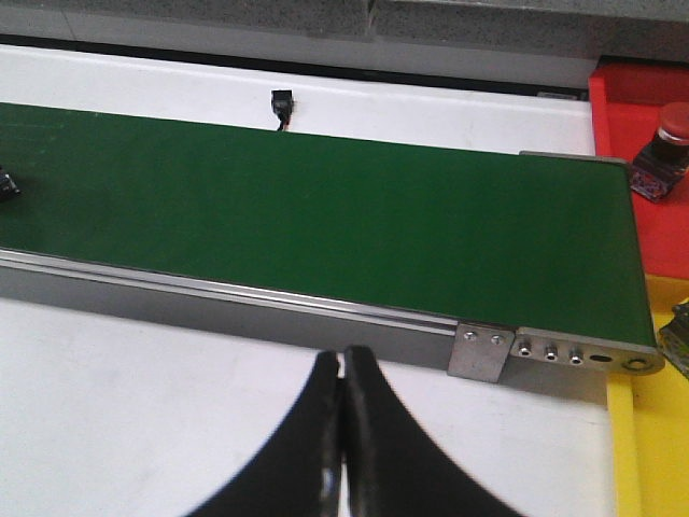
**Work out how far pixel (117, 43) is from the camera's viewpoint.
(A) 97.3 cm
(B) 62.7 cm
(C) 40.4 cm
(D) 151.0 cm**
(B)

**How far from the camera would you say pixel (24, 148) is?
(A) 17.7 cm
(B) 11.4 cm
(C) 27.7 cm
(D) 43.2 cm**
(D)

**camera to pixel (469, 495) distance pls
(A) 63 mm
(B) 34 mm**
(A)

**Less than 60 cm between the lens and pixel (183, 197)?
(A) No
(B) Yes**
(B)

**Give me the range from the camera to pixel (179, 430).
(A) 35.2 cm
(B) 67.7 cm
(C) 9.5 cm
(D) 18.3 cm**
(A)

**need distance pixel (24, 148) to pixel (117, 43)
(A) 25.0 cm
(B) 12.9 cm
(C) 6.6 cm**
(A)

